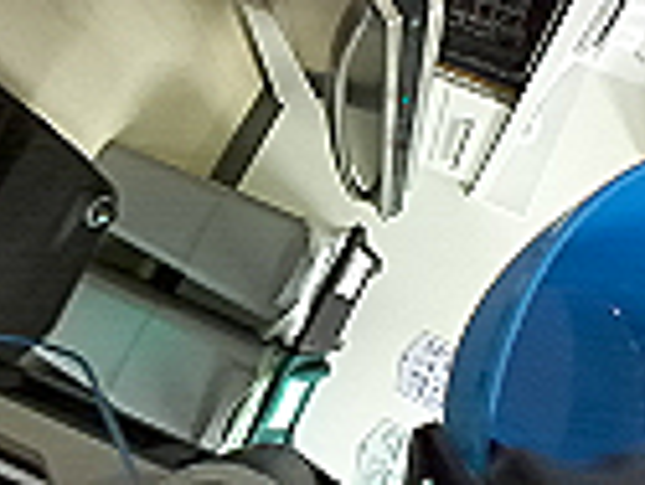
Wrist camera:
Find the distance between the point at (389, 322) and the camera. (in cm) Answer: Approx. 144.2 centimetres
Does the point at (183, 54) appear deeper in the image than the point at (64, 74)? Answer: Yes
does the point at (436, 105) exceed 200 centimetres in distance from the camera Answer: No
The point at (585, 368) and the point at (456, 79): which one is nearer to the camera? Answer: The point at (585, 368)
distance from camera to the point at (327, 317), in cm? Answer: Approx. 99.3 centimetres
